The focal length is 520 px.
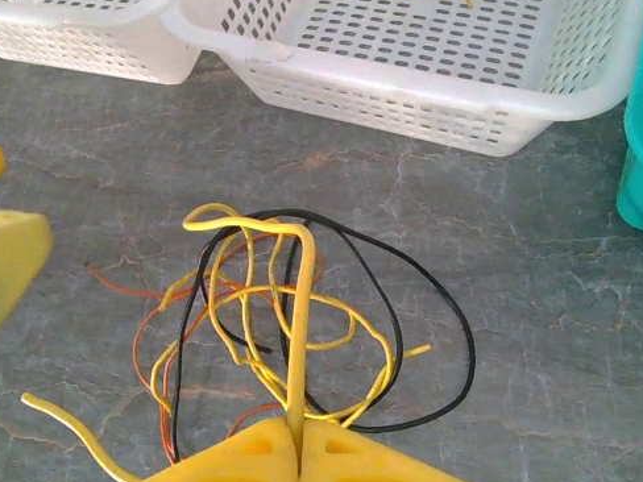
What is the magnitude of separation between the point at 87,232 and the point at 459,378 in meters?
0.275

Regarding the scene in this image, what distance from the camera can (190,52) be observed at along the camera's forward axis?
1.270 ft

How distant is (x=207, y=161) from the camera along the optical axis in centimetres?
38.3

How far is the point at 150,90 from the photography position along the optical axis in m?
0.417

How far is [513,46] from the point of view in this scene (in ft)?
1.258

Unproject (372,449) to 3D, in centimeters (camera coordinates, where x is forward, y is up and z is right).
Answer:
(7.8, -3.2, 0.8)

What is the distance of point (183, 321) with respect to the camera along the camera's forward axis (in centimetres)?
33.1

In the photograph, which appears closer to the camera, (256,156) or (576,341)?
(576,341)

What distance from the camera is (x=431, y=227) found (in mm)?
342

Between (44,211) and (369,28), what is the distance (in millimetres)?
288

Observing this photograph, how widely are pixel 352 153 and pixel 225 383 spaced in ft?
0.592

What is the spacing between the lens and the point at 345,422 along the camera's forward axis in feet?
0.966

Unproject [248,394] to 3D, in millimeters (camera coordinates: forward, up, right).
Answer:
(311, -94, -45)

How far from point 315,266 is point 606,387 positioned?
0.184 m

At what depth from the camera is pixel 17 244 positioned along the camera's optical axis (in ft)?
0.547

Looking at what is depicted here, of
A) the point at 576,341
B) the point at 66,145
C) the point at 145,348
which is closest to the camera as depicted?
the point at 576,341

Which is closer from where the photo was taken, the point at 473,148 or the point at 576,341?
the point at 576,341

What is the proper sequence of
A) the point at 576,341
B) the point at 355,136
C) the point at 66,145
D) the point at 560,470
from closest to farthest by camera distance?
the point at 560,470
the point at 576,341
the point at 355,136
the point at 66,145

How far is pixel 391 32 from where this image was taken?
405 mm

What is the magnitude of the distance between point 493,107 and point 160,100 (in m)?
0.270

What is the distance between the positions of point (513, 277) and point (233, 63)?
22.0 centimetres

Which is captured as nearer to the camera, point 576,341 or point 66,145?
point 576,341

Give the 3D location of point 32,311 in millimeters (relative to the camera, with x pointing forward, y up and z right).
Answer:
(350, -49, -202)
